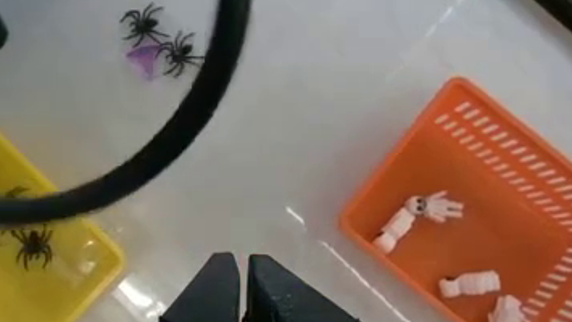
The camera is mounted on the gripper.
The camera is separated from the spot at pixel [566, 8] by 38.8 cm.
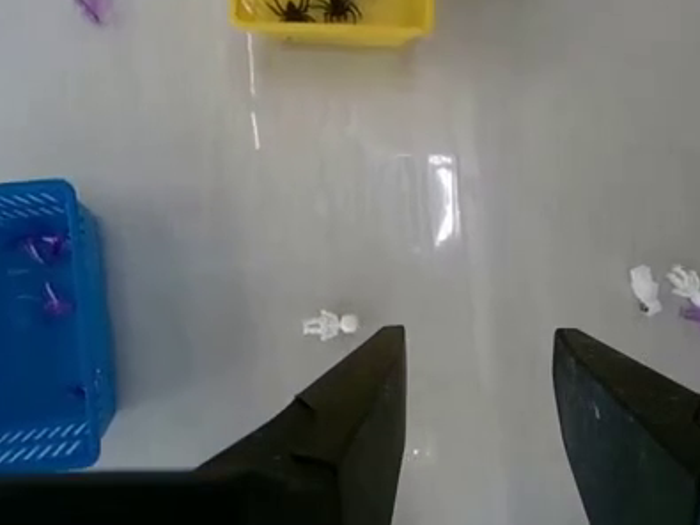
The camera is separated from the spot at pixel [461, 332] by 37.5 cm.
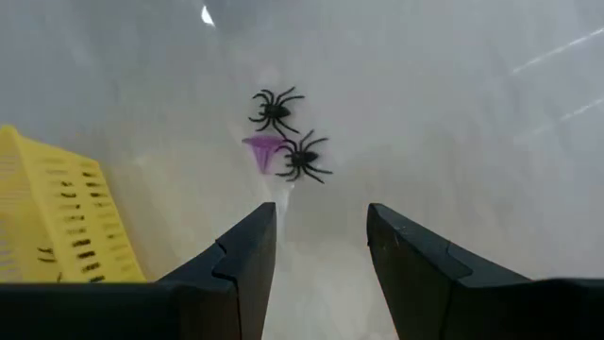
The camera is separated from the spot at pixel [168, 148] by 19.5 cm.
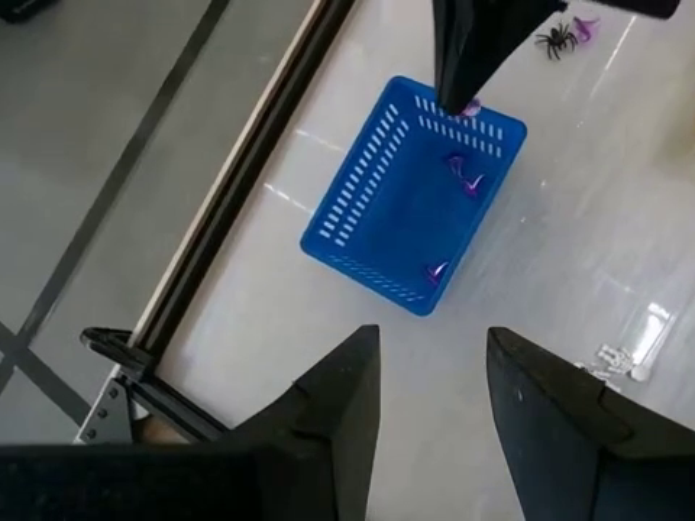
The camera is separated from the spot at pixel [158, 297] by 44.9 cm.
